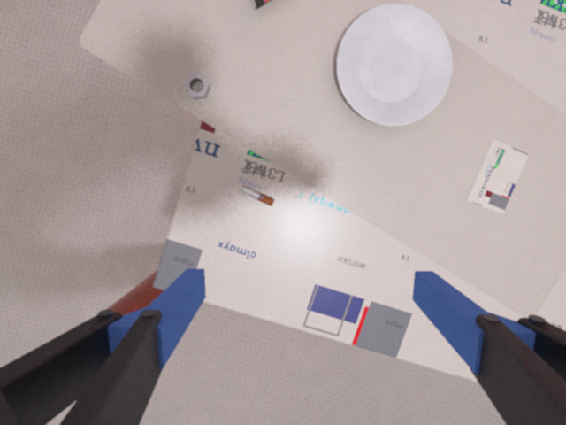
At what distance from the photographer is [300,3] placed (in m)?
0.39

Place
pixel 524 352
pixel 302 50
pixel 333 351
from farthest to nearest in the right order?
pixel 333 351
pixel 302 50
pixel 524 352

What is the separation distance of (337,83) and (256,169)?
5.90 inches

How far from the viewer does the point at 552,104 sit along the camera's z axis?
41.3 cm

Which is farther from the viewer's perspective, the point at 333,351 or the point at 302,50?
the point at 333,351

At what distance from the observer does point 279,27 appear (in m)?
0.39

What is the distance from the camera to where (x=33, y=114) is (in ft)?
3.30

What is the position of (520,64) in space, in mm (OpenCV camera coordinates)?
(308, -192, 406)

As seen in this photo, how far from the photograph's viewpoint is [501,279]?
432 millimetres

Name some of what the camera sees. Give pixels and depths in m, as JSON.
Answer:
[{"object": "plate", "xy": [394, 65], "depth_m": 0.395}, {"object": "nut", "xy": [192, 81], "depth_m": 0.381}, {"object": "card", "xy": [497, 176], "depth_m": 0.417}, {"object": "battery", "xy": [256, 196], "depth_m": 0.396}]

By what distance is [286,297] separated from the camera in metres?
0.42

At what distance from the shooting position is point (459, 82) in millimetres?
404

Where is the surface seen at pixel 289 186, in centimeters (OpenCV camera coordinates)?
(0.9, -3.4, 40.7)

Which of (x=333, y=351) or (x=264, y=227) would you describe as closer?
(x=264, y=227)

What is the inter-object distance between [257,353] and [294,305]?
2.609ft

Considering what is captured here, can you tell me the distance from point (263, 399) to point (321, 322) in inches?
34.95

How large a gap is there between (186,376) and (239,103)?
1.05 m

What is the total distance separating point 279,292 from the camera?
1.376 feet
